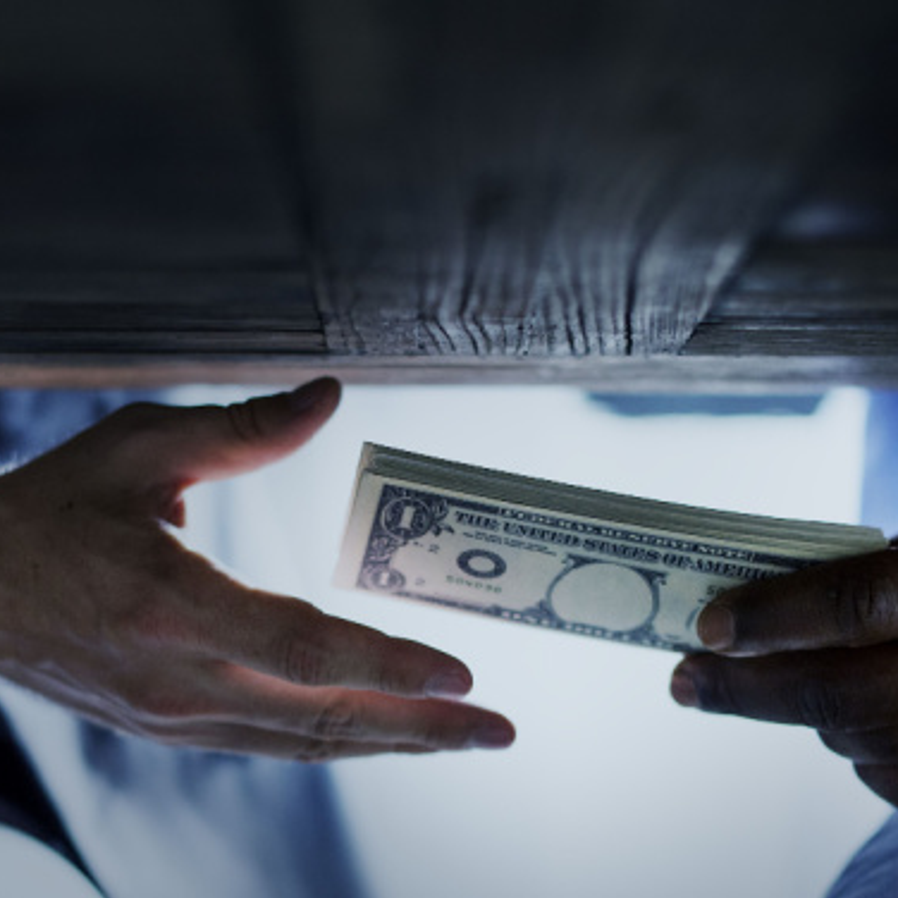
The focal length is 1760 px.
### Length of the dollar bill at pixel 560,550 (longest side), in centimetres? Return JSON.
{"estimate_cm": 14.5}

